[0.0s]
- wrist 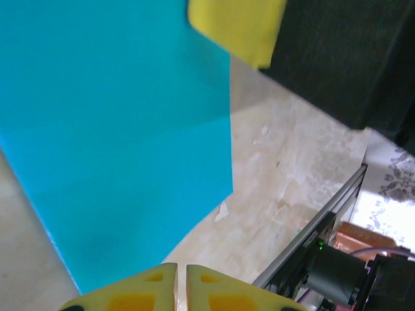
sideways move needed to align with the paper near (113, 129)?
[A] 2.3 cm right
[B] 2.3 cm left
B
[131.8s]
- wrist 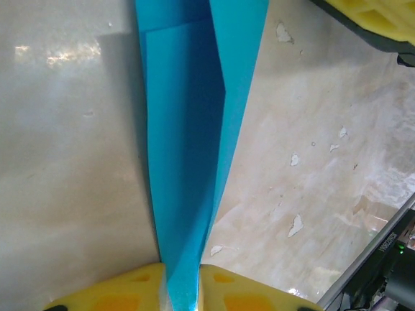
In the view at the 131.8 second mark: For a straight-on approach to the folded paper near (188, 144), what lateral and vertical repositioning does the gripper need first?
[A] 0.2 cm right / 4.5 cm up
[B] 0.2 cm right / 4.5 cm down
A
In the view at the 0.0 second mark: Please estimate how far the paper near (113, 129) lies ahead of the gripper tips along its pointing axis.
2.0 cm.
